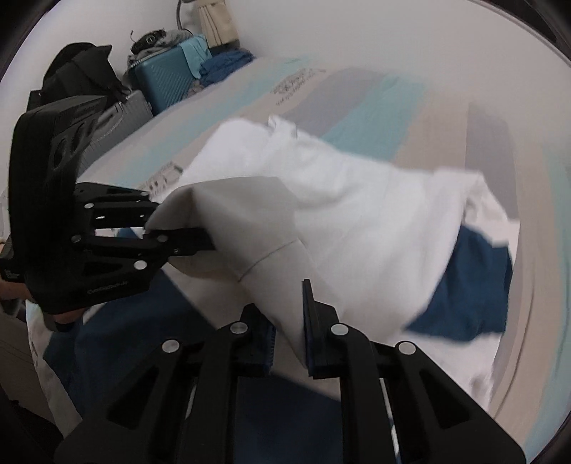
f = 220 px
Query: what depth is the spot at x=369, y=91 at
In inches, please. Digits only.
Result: 18.6
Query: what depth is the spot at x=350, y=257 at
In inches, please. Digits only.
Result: 8.7
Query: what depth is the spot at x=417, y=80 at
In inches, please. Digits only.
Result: 20.2
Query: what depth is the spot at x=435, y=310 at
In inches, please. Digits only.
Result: 6.4
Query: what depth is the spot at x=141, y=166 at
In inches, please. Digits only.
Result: 16.5
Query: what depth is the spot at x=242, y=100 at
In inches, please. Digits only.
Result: 21.6
